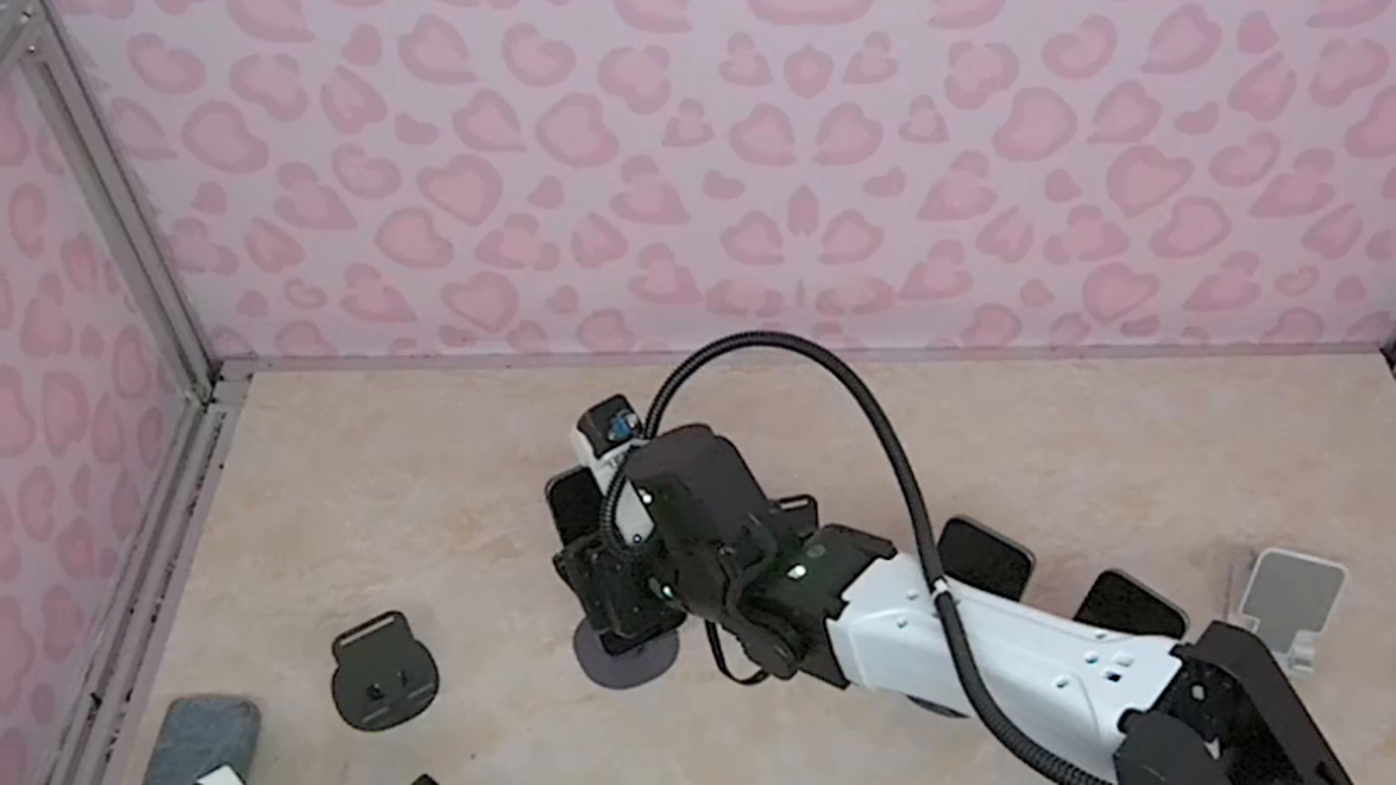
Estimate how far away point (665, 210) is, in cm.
113.1
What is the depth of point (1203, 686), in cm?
59.0
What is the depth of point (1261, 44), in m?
1.020
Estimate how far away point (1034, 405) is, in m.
1.204
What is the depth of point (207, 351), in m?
1.234
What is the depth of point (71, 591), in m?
1.055
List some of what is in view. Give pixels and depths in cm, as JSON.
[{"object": "front left round stand", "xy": [381, 679], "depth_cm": 96.1}]
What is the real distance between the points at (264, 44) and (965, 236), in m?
0.617
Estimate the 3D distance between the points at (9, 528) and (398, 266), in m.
0.393
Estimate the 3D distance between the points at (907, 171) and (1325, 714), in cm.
56.1
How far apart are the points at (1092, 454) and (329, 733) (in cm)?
70.2
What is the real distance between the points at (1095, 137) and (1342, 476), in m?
0.384
